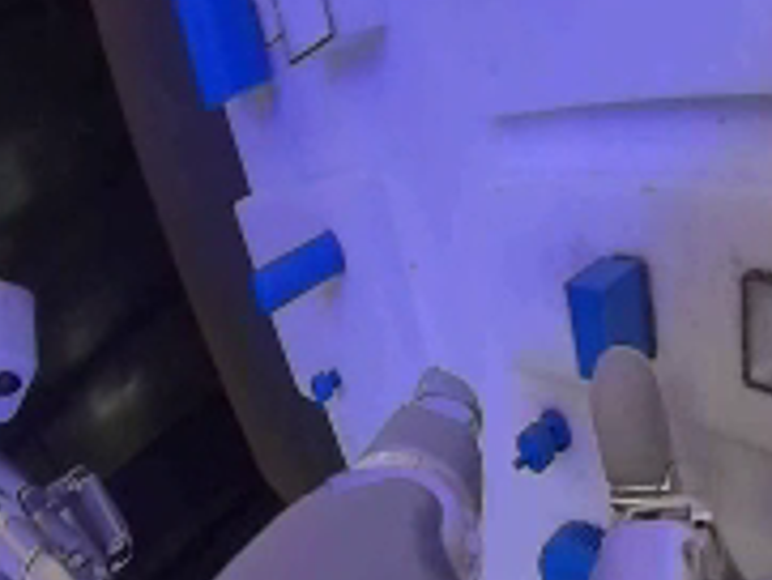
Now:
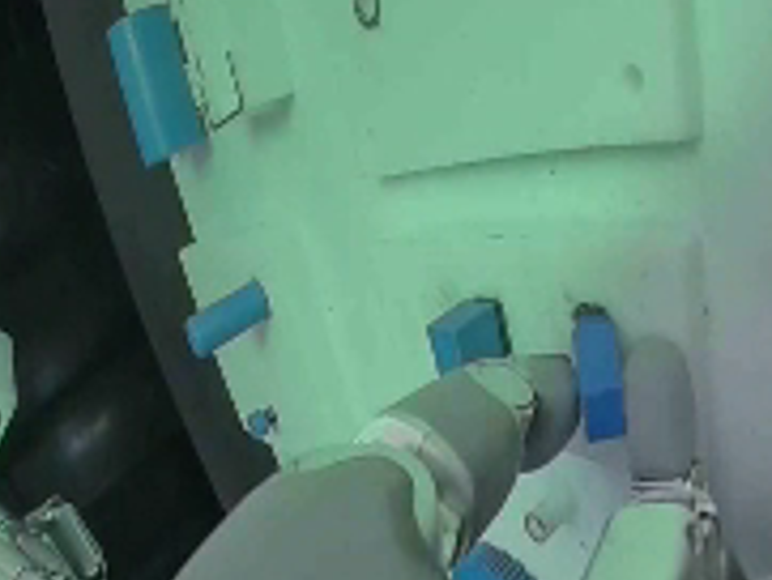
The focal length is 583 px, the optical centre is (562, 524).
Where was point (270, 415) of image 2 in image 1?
[334, 378]
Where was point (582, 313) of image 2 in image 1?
[752, 278]
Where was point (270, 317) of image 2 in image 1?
[344, 273]
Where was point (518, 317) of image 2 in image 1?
[668, 279]
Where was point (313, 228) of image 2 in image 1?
[405, 174]
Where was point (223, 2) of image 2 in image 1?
out of view
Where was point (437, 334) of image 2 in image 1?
[574, 292]
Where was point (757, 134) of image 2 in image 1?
out of view
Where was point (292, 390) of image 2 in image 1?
[363, 351]
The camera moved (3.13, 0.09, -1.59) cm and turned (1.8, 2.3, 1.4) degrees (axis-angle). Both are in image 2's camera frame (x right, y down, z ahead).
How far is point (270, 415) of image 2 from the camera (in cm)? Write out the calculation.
Match in image 1: (334, 378)
Lens distortion: too large to triangulate
Depth ≈ 29.6 cm
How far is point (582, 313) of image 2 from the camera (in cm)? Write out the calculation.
Match in image 1: (752, 278)
Lens distortion: too large to triangulate
Depth ≈ 14.0 cm
